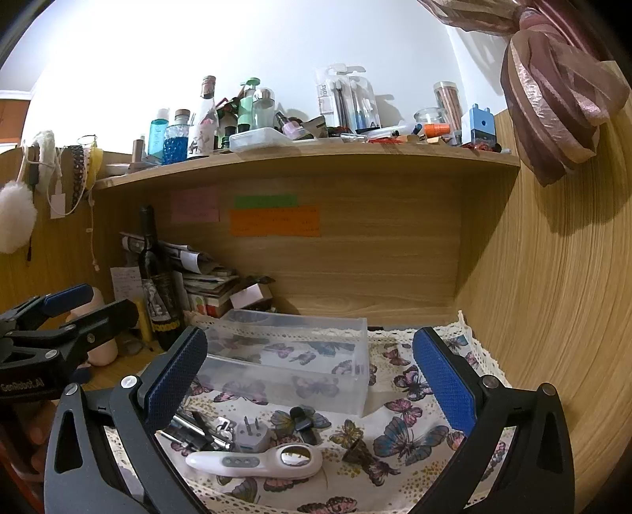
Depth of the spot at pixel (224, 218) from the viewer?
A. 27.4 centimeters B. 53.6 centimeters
B
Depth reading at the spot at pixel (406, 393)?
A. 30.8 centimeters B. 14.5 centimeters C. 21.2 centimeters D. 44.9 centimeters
A
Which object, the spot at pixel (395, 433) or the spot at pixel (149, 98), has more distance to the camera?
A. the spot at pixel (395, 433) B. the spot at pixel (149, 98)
B
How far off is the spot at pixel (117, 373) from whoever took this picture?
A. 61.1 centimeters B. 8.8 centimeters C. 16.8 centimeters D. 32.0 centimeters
D
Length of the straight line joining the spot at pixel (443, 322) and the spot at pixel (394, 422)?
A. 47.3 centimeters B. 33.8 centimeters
B
